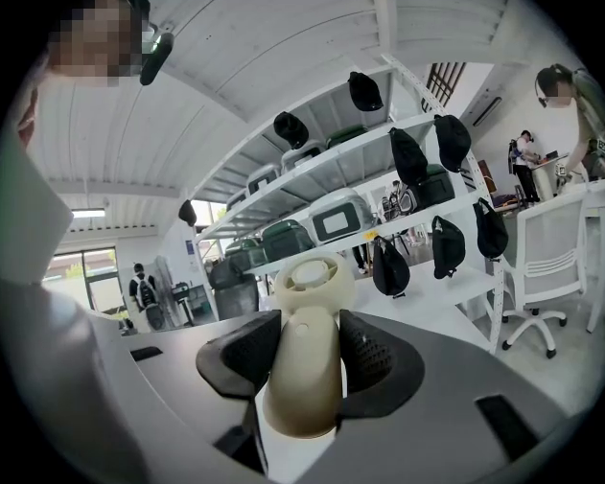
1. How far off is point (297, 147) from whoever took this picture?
68.8 centimetres.
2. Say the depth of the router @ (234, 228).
Router not found.
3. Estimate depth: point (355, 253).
259.7 centimetres.
